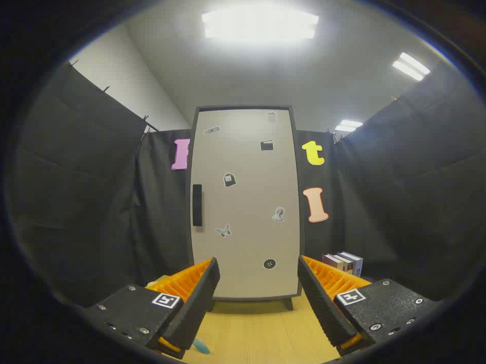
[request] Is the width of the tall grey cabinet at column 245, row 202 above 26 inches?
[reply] No.
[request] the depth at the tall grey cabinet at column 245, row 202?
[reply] 19.4 inches.
